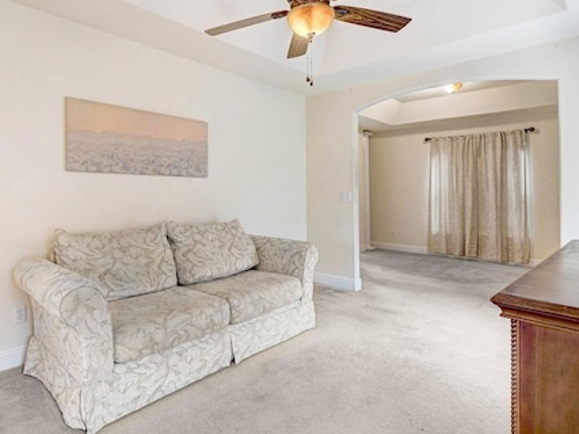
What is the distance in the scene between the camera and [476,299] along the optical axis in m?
4.34

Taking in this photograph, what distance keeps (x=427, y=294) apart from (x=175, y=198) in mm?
2996

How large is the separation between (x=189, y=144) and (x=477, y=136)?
5313mm

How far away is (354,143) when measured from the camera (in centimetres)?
446

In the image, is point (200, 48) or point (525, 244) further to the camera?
point (525, 244)

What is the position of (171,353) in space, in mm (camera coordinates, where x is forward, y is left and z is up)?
(2084, 687, -777)

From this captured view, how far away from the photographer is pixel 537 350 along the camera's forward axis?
3.18 feet

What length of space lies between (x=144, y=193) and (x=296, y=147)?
2.27 m

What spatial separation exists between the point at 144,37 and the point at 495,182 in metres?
5.88

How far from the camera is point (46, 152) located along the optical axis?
2333mm

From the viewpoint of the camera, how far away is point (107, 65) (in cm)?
263

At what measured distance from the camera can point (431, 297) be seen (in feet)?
14.3

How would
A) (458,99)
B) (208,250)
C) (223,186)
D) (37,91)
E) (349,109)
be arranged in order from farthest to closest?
(458,99) → (349,109) → (223,186) → (208,250) → (37,91)

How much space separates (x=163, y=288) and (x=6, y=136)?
1460 millimetres

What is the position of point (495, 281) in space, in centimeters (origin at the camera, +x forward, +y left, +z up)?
(523, -256, -80)

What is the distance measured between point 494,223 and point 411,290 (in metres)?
2.76

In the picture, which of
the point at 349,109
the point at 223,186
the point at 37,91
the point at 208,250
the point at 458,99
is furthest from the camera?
the point at 458,99

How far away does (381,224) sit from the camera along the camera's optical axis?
26.1 ft

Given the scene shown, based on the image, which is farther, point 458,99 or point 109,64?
point 458,99

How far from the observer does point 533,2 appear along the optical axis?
2.82 meters

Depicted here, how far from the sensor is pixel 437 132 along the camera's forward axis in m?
7.15

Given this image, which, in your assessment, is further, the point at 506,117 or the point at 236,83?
the point at 506,117

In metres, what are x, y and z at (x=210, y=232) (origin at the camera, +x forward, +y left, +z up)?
(3.08, 0.69, -0.13)
